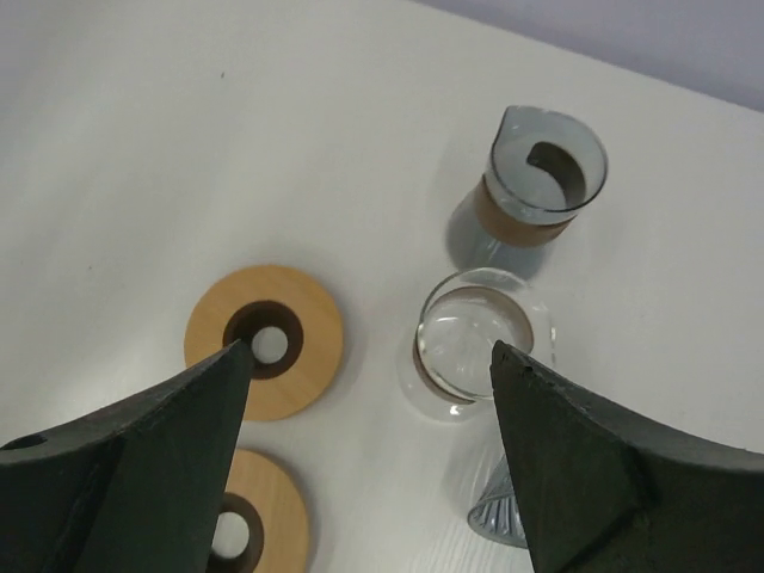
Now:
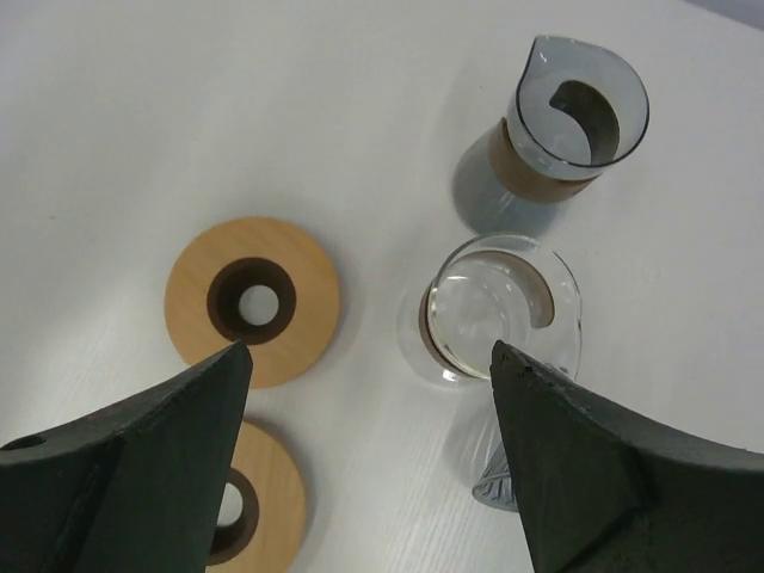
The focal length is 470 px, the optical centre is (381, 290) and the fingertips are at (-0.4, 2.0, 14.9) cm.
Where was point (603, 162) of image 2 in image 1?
[574, 206]
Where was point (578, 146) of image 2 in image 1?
[554, 196]
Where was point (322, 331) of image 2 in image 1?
[327, 367]
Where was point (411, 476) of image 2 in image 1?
[411, 509]
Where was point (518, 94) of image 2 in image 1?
[493, 155]
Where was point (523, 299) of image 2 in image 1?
[510, 337]
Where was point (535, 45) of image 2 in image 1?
[506, 114]
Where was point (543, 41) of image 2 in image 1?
[515, 110]
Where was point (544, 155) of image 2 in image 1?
[523, 206]
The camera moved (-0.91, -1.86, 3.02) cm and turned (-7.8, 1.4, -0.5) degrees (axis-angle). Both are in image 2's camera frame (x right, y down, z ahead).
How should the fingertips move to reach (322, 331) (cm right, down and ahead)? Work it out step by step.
In image 1: (327, 367)
Lens distortion: small
Corrected for the turn = (327, 367) rotated by (7.8, -1.4, 0.5) degrees = (316, 302)
Disparity in y = 302 - 331 = -29 px
Pixels from centre = 302 - 290 = 12 px
Depth = (focal length * move down - pixels from centre * move ahead) / disparity = (470 * (-1.86) - 12 * 3.02) / (-29) = (-874.2 - 36.24) / (-29) = -910.44 / (-29) = 31.4 cm
Right of the camera = (x - centre x) * depth / focal length = (322 - 381) * 31.4 / 470 = -3.9 cm
Down from the camera = (y - centre y) * depth / focal length = (331 - 290) * 31.4 / 470 = 2.7 cm
From the fingertips = (right, down, depth) - fingertips = (-3.9, 2.7, 31.4) - (-0.4, 2.0, 14.9) = (-3.5, 0.7, 16.5) cm
Between the fingers? no
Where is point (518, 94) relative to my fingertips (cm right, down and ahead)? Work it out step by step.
In image 1: (493, 155)
Lens distortion: small
Corrected for the turn = (493, 155) rotated by (7.8, -1.4, 0.5) degrees = (488, 84)
Disparity in x = 488 - 518 = -30 px
Pixels from centre = 488 - 381 = 107 px
Depth = (focal length * move right - pixels from centre * move ahead) / disparity = (470 * (-0.91) - 107 * 3.02) / (-30) = (-427.7 - 323.14) / (-30) = -750.84 / (-30) = 25.0 cm
Right of the camera = (x - centre x) * depth / focal length = (518 - 381) * 25.0 / 470 = 7.3 cm
Down from the camera = (y - centre y) * depth / focal length = (94 - 290) * 25.0 / 470 = -10.4 cm
From the fingertips = (right, down, depth) - fingertips = (7.3, -10.4, 25.0) - (-0.4, 2.0, 14.9) = (7.7, -12.4, 10.1) cm
Between the fingers? no
